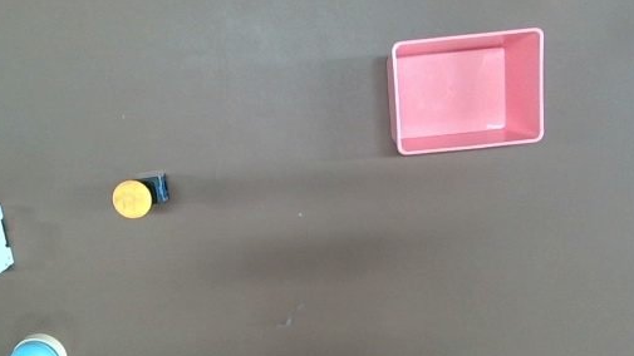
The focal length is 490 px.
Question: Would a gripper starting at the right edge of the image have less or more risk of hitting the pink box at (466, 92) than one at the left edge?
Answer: more

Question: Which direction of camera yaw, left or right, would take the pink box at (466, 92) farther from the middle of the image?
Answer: left

